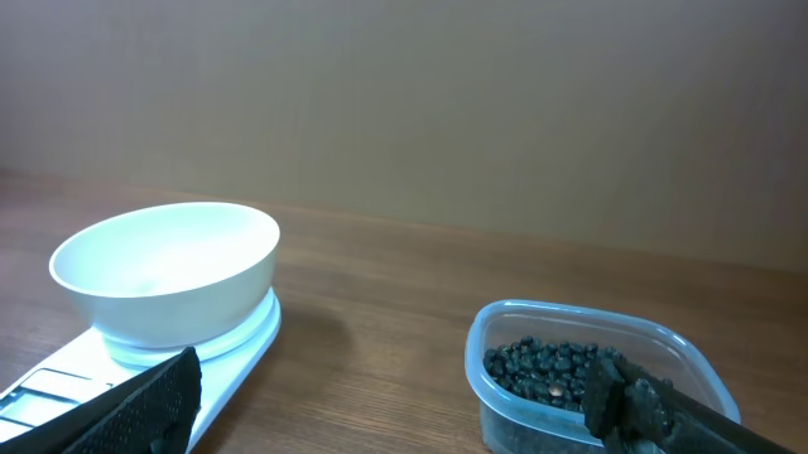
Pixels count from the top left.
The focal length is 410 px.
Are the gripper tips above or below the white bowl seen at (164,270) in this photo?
below
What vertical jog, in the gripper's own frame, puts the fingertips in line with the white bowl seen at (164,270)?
0.131 m down
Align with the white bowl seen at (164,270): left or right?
left
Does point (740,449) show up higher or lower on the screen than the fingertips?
lower
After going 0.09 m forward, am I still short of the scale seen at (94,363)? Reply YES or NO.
YES
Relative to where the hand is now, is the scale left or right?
left
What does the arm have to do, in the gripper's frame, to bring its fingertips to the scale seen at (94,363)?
0.238 m left, 0.156 m down and 0.168 m forward
